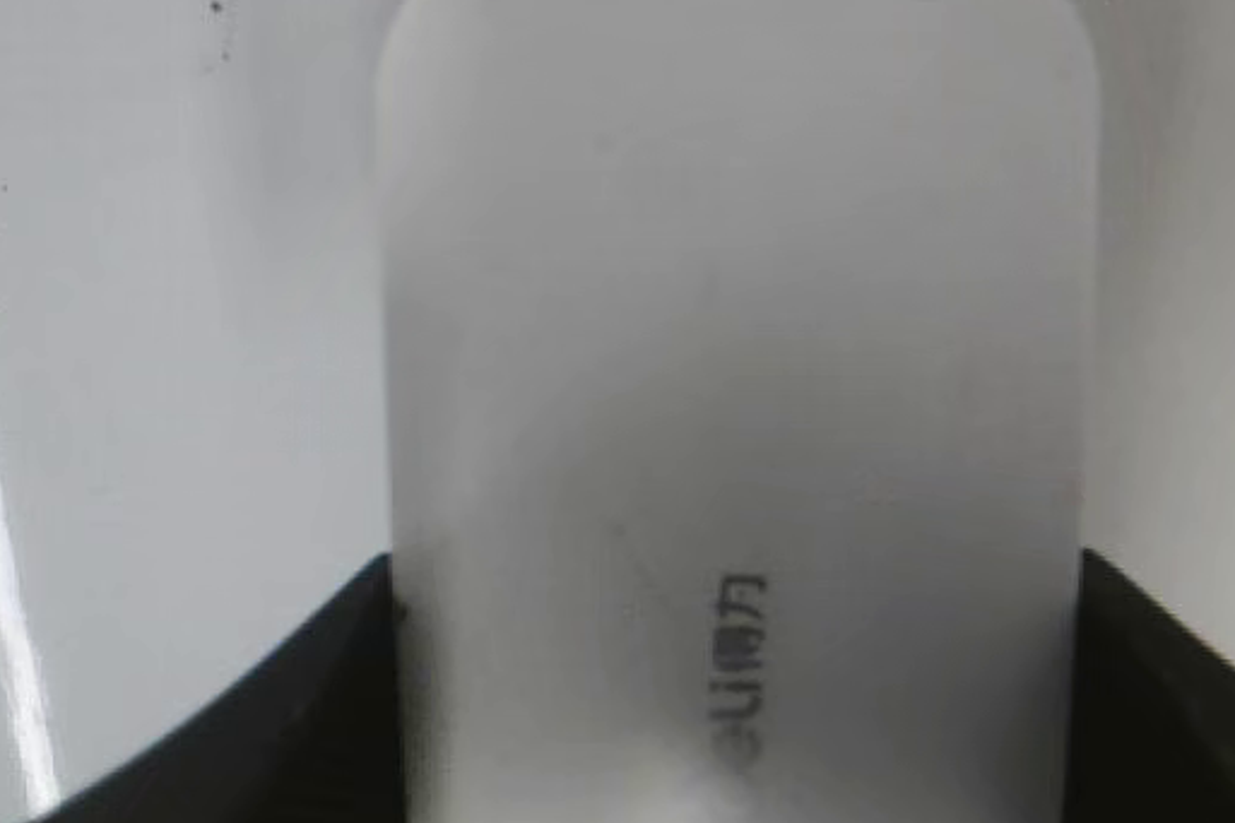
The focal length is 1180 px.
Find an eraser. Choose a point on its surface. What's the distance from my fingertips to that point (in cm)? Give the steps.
Where the fingertips would meet: at (733, 632), depth ≈ 12.1 cm
Eraser: at (735, 403), depth ≈ 10.5 cm
Ahead = object depth - fingertip depth = 10.5 - 12.1 = -1.6 cm
Right of the fingertips ≈ 0.0 cm
Down from the fingertips ≈ -2.4 cm
Straight-line distance = √(ahead² + right² + down²) = √((-1.6)² + 0.0² + (-2.4)²) = 2.9 cm
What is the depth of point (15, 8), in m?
0.159
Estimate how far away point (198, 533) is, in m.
0.182
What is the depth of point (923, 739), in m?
0.109
